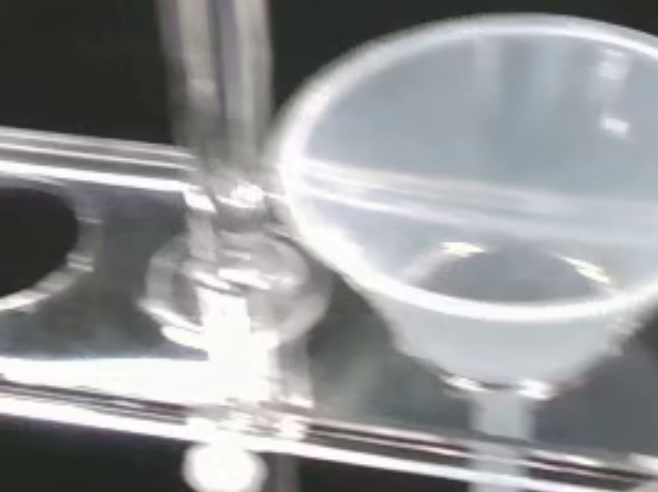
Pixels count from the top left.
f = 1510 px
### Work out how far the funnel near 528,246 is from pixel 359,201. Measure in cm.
4cm

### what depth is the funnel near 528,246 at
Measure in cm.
31cm

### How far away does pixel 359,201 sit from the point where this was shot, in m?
0.30m

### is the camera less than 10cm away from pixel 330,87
nope

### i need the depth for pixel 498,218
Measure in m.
0.31m

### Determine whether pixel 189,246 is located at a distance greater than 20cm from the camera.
yep

